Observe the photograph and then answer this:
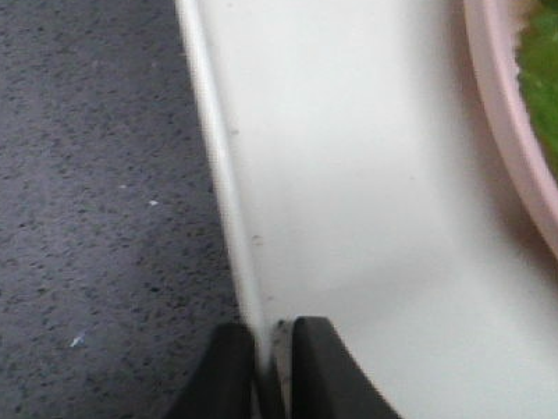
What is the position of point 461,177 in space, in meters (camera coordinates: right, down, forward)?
(0.040, -0.007, 0.151)

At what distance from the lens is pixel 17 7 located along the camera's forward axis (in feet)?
1.065

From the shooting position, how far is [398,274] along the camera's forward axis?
143 millimetres

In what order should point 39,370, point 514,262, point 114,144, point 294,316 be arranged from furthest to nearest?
point 114,144
point 39,370
point 514,262
point 294,316

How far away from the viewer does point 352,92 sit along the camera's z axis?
0.148 metres

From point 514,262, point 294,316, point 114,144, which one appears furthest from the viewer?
point 114,144

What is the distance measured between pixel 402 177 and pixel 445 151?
0.012 m

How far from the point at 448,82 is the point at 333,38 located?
29 mm

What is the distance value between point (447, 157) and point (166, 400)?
0.168 m

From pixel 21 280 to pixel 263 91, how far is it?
19.5 centimetres

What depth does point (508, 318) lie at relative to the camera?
5.90 inches

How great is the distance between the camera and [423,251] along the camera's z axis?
148 millimetres

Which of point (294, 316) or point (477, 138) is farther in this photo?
point (477, 138)

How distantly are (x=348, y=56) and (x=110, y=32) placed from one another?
0.690 ft

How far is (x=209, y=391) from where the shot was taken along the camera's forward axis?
9.0 cm

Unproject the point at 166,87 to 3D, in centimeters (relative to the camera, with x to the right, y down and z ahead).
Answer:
(-5.4, -5.9, 32.4)

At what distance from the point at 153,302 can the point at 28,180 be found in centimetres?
8.0

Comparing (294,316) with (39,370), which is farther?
(39,370)

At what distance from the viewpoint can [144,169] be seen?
0.314 m

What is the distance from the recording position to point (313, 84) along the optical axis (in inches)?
5.69

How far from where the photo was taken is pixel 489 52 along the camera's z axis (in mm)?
137

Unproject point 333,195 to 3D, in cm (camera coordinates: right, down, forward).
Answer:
(1.1, -0.3, 14.4)
